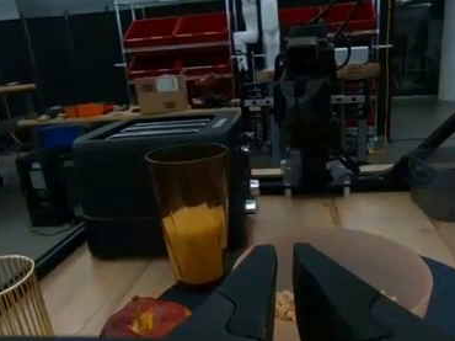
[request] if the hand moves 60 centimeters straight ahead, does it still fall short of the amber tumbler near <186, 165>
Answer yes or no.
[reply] No
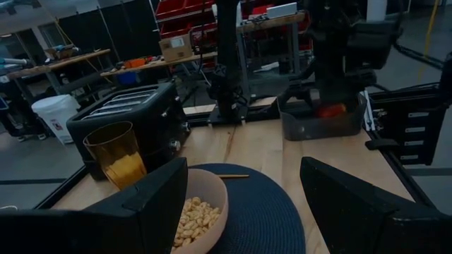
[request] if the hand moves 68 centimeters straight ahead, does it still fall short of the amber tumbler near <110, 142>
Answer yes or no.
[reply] No
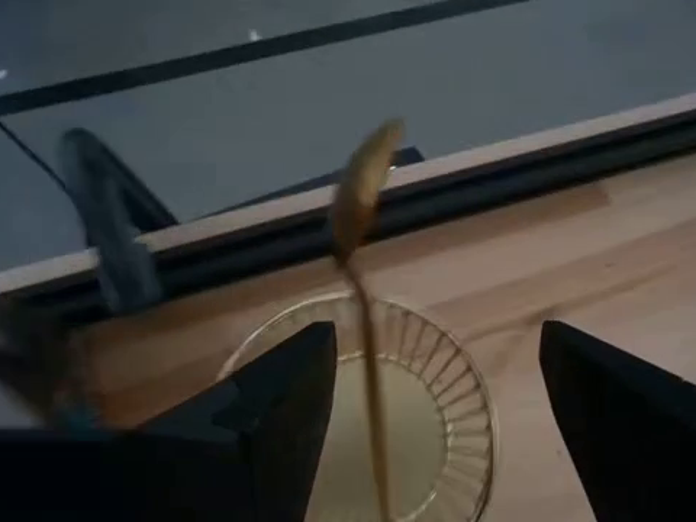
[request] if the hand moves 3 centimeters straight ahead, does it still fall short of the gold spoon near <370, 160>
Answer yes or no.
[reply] No
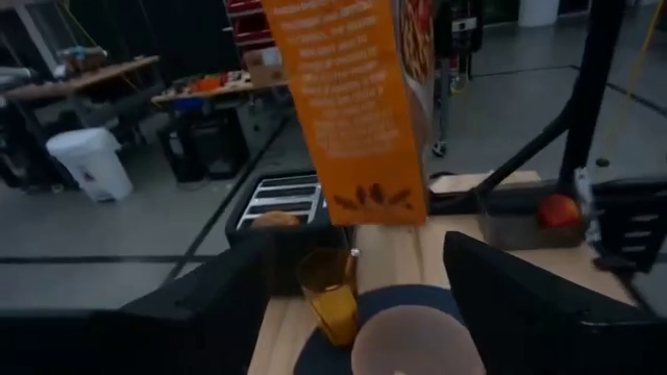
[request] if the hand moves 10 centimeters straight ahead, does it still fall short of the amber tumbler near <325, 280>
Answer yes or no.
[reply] Yes
